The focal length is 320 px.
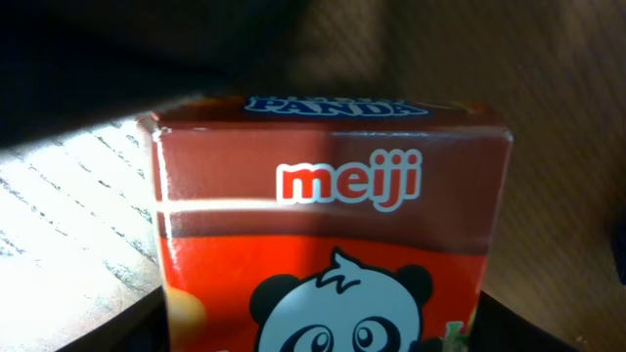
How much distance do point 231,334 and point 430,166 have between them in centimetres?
5.0

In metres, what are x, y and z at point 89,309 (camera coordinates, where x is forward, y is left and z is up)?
(0.095, 0.067, -0.041)

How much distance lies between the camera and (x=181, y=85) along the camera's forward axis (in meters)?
0.08

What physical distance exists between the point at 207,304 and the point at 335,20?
0.246 ft

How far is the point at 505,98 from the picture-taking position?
3.92 inches

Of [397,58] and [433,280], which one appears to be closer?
[433,280]

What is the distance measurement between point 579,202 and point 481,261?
0.09m

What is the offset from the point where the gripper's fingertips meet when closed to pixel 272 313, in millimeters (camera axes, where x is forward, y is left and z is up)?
(-33, 7, 8)

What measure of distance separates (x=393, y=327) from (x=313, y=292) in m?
0.02

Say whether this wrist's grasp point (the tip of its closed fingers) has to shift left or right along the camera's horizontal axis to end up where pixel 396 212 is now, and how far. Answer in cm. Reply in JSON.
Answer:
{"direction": "right", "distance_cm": 1.6}

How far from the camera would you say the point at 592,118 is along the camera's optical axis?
0.353 feet

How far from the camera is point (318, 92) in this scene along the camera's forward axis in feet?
0.29

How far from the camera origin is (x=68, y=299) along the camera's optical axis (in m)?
0.09

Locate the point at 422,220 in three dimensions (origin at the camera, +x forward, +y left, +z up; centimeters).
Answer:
(6.0, -2.1, -0.9)

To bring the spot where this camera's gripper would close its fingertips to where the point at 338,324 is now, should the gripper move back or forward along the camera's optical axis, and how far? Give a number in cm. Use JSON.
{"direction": "back", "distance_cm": 3.2}

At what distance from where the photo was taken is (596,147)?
111mm

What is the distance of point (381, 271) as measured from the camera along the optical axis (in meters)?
0.06

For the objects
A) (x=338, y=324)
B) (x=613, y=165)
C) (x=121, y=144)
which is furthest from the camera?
(x=613, y=165)

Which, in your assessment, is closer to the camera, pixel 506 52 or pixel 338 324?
pixel 338 324

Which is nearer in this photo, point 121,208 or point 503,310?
point 503,310

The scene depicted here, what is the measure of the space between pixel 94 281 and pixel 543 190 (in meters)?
0.15

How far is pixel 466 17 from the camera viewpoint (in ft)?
0.30

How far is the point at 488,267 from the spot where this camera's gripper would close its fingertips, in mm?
71

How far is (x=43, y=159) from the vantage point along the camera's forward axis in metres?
0.08

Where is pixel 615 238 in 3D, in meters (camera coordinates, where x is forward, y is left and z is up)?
(0.124, -0.121, -0.025)

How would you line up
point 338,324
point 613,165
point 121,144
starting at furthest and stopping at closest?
point 613,165 → point 121,144 → point 338,324

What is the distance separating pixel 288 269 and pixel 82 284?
7.2 cm
